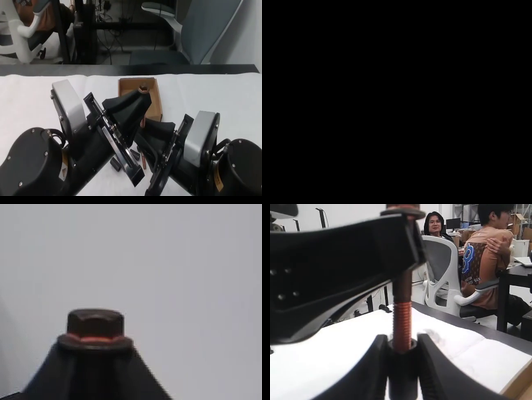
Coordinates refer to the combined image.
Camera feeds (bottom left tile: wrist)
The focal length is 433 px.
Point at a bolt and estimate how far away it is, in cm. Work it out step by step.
Location: (95, 325)
Edge pixels: (67, 323), (123, 323)
Size in pixels = 123 − 67 = 56 px
Physical size ≈ 1.5 cm
Distance from the camera = focal length × physical size ÷ size in pixels = 433 × 1.5 ÷ 56 = 11.6 cm
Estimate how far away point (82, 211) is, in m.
0.765
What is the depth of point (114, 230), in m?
0.731
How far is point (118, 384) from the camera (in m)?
0.097
